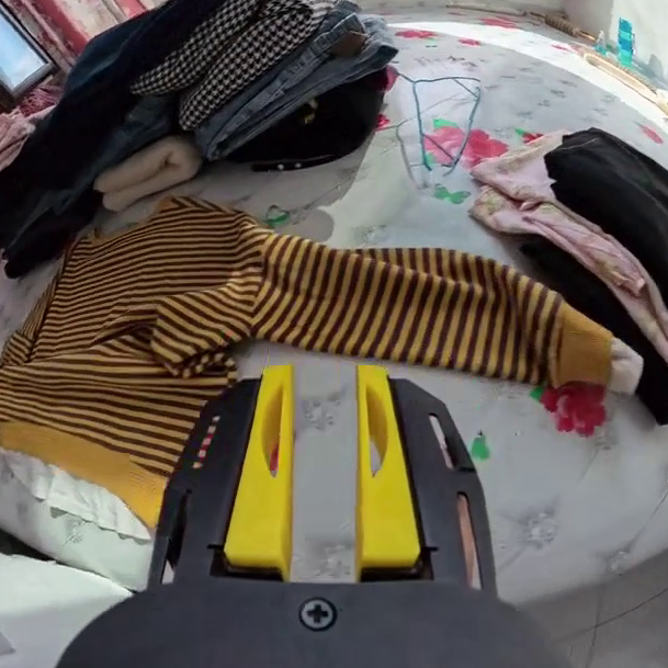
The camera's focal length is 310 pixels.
Between point x=119, y=530 and point x=90, y=246, what's the distance in millimeters?
Answer: Roughly 577 mm
Find the distance between point x=119, y=530 and the camera. Answer in millimeters.
Answer: Roughly 282 mm
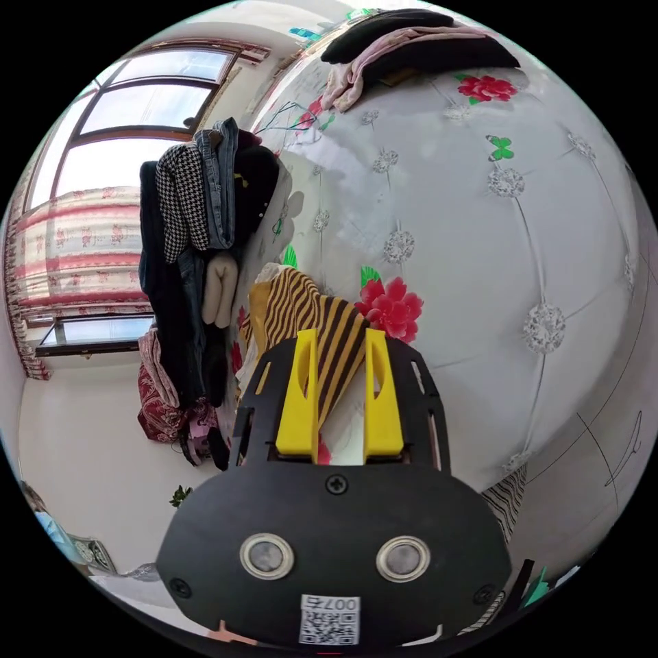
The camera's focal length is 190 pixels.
Between point x=476, y=234 and point x=463, y=234, what's the distance in millimeters?
Answer: Roughly 11 mm
Find the distance between point x=245, y=345 and the camera. Answer in millimeters.
Answer: Roughly 484 mm
